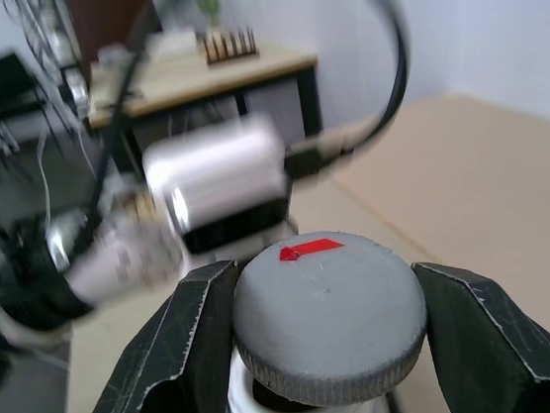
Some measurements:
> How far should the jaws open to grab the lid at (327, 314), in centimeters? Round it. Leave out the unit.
4
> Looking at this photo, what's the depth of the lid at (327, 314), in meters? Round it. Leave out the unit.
0.09
